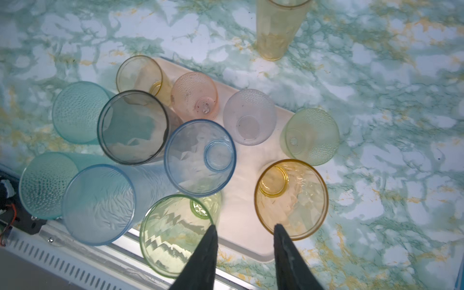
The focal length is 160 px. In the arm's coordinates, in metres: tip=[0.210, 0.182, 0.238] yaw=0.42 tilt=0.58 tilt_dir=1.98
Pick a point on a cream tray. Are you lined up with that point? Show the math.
Cream tray: pixel (244, 220)
Spot straight below the gripper: (241, 181)
Offset right in the image ~ 0.006 m
Offset up in the image ~ -0.070 m
Image right, in the arm's axes = (cos(yaw), sin(yaw)) = (cos(0.42), sin(0.42)) = (0.913, 0.408)
Image up, in the arm's axes = (-sin(yaw), cos(yaw)) = (-0.408, 0.913)
Move = offset right * image right + offset up * image up = 0.006 * (0.913, 0.408) + (-0.070) * (-0.408, 0.913) = (0.034, -0.061) m
New position = tip + move = (0.210, 0.182) + (0.034, -0.061) = (0.244, 0.121) m
Distance to move = sqrt(0.034**2 + (-0.061)**2) = 0.070 m
Lined up (within 0.02 m)? 0.070 >= 0.02, so no
